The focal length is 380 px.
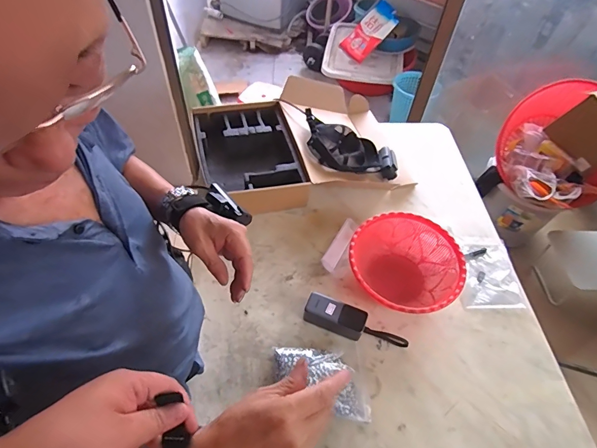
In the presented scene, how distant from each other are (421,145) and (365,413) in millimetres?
840

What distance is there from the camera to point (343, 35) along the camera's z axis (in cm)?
263.2

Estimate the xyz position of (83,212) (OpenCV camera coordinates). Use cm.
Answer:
(-21.6, -1.1, 38.2)

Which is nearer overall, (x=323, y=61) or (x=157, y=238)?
(x=157, y=238)

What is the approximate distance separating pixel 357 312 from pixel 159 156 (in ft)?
3.992

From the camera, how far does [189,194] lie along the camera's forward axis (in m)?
0.547

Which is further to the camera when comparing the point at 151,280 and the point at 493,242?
the point at 493,242

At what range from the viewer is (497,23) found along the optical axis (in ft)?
4.627

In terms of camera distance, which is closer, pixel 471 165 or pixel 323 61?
pixel 471 165

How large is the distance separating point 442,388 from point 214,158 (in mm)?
820

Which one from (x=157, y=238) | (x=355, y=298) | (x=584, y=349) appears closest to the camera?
(x=157, y=238)

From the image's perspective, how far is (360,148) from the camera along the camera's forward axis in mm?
1101

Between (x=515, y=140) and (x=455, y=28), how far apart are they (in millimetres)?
569

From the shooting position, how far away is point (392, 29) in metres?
2.385

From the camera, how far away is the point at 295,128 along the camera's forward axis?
3.629 ft

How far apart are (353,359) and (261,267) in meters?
0.301

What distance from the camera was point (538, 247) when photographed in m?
1.802

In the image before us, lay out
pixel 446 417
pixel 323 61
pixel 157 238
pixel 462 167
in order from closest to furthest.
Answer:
pixel 157 238 → pixel 446 417 → pixel 462 167 → pixel 323 61

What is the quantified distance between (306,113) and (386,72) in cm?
148.7

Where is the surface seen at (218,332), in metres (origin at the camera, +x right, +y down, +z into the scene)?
(-0.172, 0.235, 0.809)

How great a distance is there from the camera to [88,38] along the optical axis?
204 millimetres

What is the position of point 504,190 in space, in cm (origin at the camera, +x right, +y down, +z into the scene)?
(85.5, -13.9, 160.4)

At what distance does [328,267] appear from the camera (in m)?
0.916
